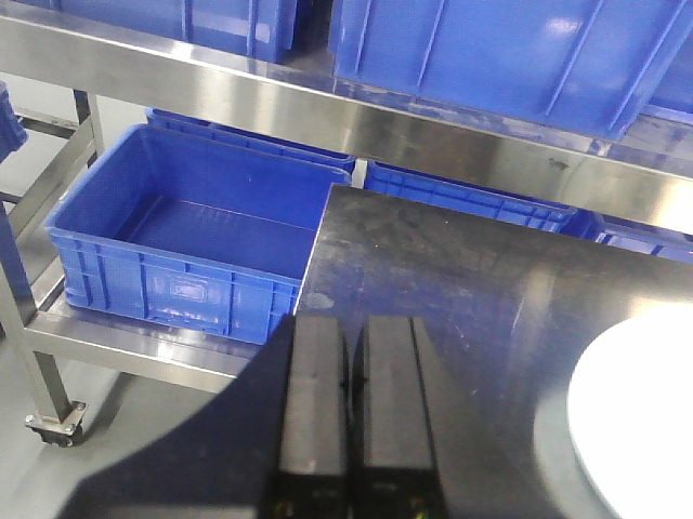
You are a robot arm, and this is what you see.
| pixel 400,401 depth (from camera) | 8.9 centimeters |
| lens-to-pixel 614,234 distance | 78.7 centimeters |
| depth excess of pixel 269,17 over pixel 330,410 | 42.2 centimeters |
